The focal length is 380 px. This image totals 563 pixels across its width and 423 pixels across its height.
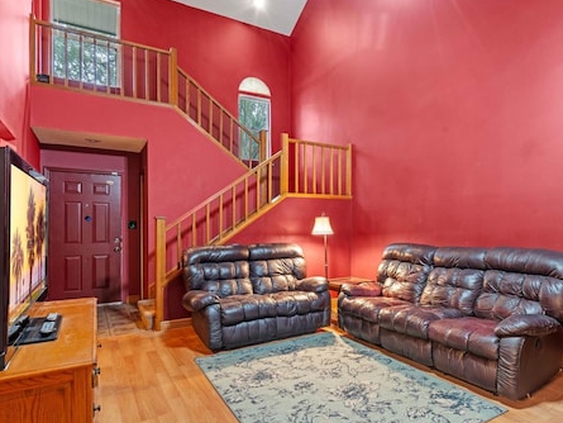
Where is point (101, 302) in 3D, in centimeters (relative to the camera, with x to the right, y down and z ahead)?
(-263, 136, 595)

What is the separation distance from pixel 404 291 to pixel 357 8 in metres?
4.30

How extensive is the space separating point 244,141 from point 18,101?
3589 mm

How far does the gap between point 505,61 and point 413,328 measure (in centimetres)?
271

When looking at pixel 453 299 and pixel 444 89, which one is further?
pixel 444 89

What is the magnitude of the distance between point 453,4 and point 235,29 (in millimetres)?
4155

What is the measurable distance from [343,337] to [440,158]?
7.49ft

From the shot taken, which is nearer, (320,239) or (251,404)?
(251,404)

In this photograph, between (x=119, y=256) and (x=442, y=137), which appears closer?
(x=442, y=137)

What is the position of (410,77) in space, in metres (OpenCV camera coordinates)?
(1.62, -1.65, 4.65)

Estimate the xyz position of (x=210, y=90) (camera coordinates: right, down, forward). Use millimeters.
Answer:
(-1183, -2081, 6924)

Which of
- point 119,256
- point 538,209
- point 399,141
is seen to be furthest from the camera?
point 119,256

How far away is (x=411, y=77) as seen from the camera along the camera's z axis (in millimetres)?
4635

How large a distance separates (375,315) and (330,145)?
9.48 feet

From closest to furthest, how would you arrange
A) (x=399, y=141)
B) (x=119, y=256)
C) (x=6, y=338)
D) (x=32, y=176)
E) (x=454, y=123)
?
(x=6, y=338), (x=32, y=176), (x=454, y=123), (x=399, y=141), (x=119, y=256)

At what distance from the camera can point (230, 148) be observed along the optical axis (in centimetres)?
670

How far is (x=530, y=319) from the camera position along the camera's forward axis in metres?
2.40

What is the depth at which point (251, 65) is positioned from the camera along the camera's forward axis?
7252mm

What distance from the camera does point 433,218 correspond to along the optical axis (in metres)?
4.25

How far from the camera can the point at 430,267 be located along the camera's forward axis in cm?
378

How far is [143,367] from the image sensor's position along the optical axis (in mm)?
3295

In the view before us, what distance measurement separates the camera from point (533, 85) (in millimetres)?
3265

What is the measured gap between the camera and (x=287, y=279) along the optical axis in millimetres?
4543
